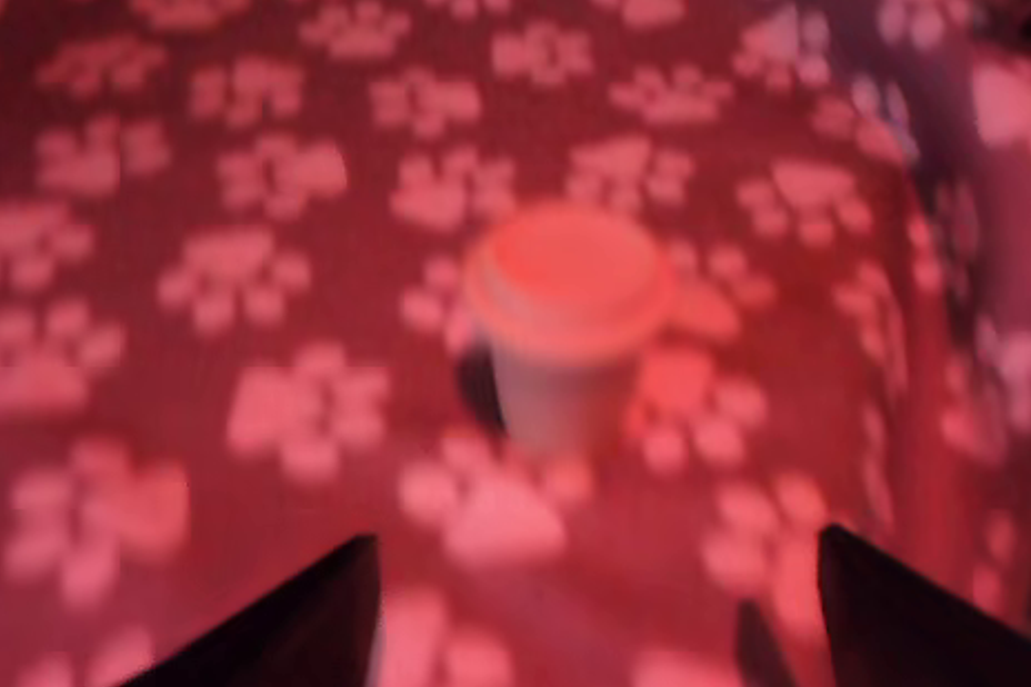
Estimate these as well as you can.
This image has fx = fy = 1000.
Operator: Estimate how far from the lens the cup at pixel (x=569, y=285) is. Use inches. No need to be exact. Number only.
Robot: 6
Operator: Determine whether the cup at pixel (x=569, y=285) is narrower than 2.8 inches. Yes or no?
Robot: yes
Operator: Next, the distance between the cup at pixel (x=569, y=285) and the paw-print table cloth at pixel (x=263, y=47). Use inches. No need to be exact. Number only.
Robot: 7
